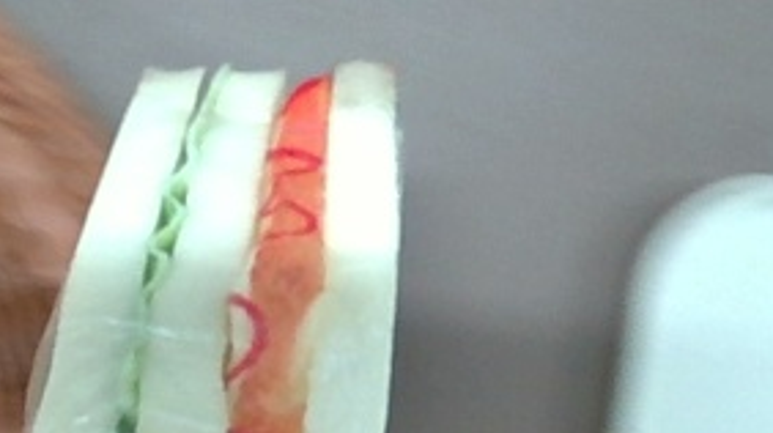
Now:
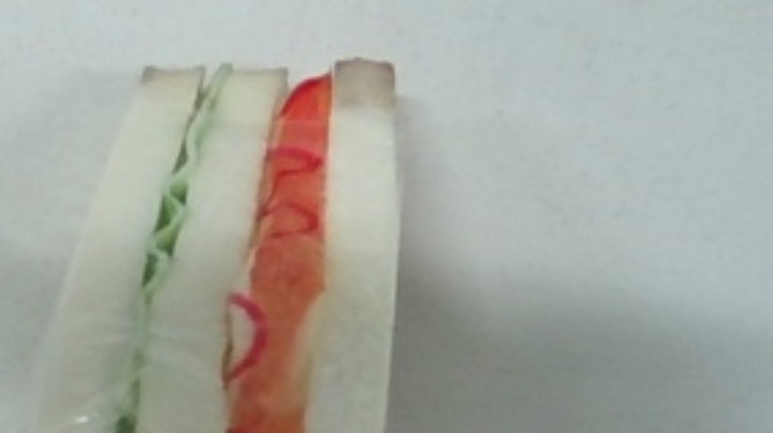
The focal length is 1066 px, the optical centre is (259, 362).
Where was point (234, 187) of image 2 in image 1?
moved
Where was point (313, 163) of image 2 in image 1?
moved
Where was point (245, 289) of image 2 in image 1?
moved
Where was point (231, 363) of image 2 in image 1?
moved
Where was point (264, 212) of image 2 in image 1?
moved
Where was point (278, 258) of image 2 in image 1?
moved
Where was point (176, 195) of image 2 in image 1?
moved
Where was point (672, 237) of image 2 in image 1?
out of view
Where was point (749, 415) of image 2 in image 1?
out of view
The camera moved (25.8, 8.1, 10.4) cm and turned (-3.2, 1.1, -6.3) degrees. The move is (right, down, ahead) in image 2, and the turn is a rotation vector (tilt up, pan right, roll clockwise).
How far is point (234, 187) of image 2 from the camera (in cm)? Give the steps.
In image 1: it moved, so can't triangulate
Depth: about 16.6 cm
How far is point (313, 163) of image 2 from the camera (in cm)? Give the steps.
In image 1: it moved, so can't triangulate
Depth: about 16.9 cm
